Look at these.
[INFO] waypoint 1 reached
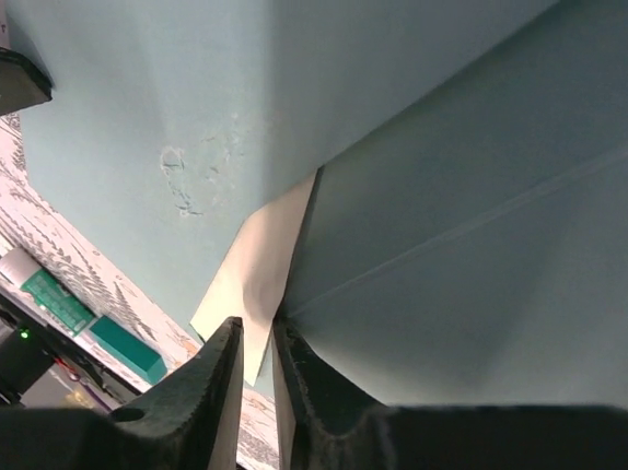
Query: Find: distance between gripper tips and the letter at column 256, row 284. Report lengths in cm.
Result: 1.8 cm.
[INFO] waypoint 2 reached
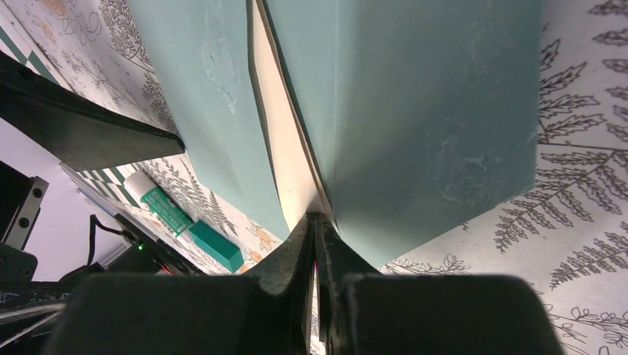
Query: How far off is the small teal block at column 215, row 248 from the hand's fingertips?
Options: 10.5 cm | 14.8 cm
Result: 14.8 cm
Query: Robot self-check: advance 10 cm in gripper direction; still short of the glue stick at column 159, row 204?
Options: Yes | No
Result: No
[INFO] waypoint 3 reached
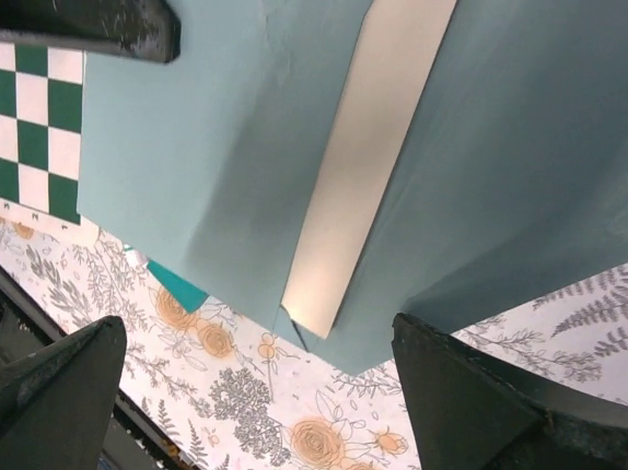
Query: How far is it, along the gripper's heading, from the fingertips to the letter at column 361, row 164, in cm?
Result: 2.3 cm.
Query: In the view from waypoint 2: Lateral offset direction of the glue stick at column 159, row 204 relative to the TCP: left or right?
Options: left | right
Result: left
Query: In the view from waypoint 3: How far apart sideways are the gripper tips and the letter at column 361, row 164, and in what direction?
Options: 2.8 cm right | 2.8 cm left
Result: 2.8 cm right
